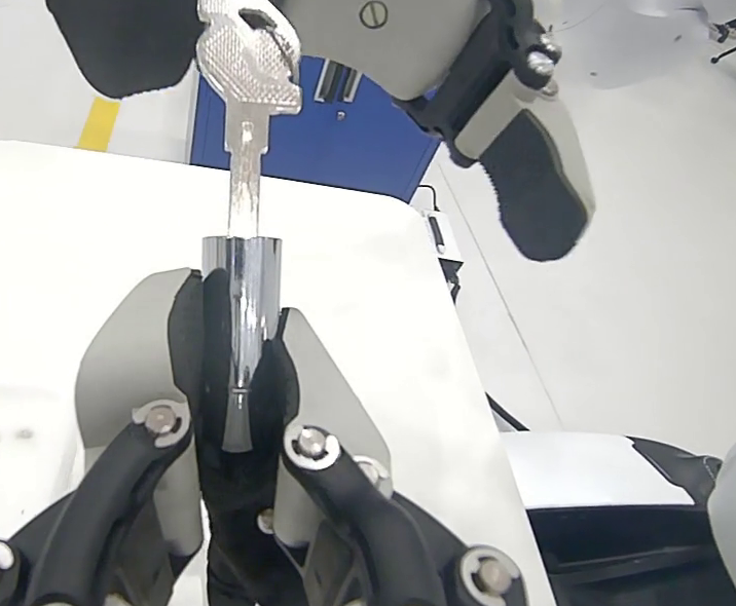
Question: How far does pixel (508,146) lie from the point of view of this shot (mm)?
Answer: 156

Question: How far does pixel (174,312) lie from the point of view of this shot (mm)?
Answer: 99

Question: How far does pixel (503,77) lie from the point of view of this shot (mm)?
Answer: 155

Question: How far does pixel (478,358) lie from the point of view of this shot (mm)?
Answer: 1448

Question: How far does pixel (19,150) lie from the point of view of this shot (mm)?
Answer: 527

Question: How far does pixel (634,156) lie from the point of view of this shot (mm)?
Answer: 2747

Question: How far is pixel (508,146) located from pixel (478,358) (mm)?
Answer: 1332

